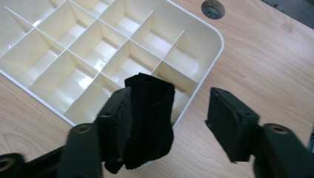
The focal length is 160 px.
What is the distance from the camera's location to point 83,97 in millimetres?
212

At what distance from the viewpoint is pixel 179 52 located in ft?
0.933

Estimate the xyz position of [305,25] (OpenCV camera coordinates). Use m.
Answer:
(0.303, -0.129, 0.326)

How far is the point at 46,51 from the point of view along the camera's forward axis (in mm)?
264

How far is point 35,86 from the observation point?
0.677ft

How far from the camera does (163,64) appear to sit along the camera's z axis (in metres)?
0.233

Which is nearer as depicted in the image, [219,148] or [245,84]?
[219,148]

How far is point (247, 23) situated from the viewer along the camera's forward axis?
0.316 m

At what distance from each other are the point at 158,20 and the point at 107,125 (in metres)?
0.230

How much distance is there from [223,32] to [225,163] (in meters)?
0.230

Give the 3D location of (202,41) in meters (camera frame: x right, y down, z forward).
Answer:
(0.069, -0.071, 0.241)

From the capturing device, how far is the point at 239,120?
0.235ft

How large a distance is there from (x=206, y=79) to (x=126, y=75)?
0.135m

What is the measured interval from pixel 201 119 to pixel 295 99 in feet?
0.567

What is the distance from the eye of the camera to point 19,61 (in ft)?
0.768

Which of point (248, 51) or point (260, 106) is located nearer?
point (260, 106)

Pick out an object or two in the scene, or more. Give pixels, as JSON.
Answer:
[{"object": "black folded sock", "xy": [150, 119]}]

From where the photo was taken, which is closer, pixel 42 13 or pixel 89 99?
pixel 89 99
